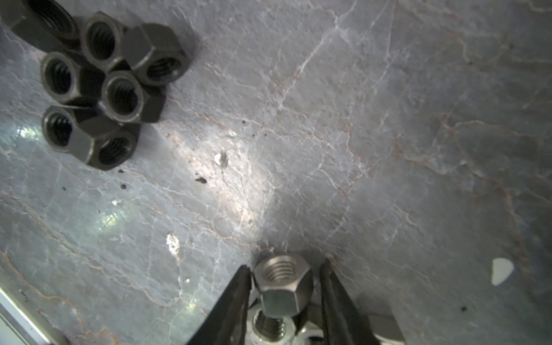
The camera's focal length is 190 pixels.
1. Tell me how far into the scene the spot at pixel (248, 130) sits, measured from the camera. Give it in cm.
About 9.1 cm.
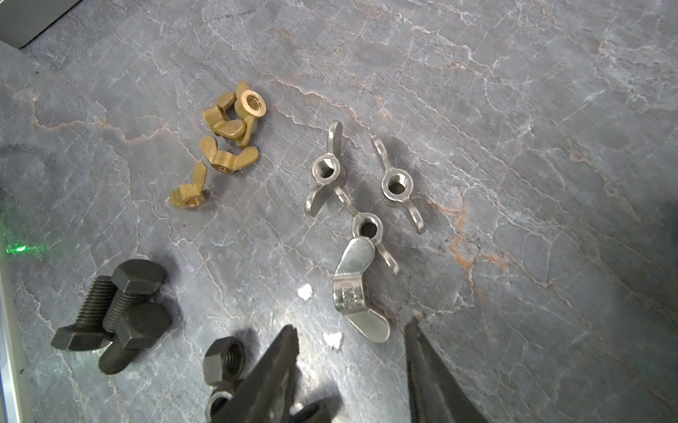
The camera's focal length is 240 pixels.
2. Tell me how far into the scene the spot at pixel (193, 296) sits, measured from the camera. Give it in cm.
About 15.9 cm.
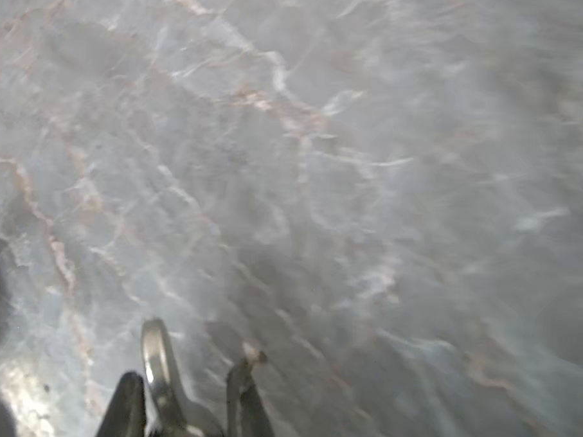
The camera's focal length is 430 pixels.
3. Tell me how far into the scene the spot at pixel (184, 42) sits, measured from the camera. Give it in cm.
About 12.8 cm.
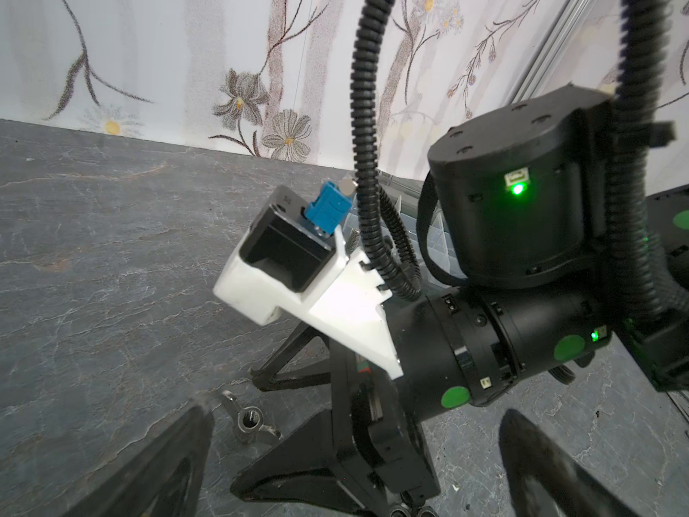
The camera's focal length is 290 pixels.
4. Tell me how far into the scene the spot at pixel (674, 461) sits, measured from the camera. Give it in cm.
About 32.6 cm.
